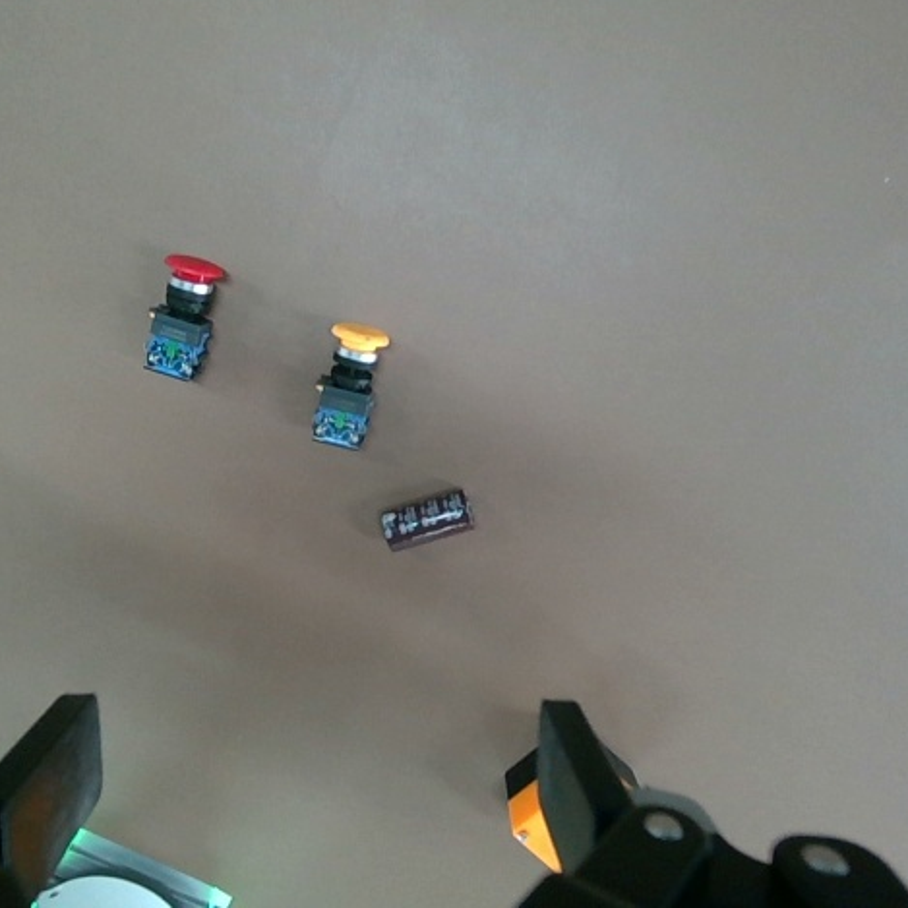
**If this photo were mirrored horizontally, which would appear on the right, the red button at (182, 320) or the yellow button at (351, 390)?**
the red button

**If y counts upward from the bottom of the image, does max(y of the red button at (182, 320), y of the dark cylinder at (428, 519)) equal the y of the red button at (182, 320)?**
yes

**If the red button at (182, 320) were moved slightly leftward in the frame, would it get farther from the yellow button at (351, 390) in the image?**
yes

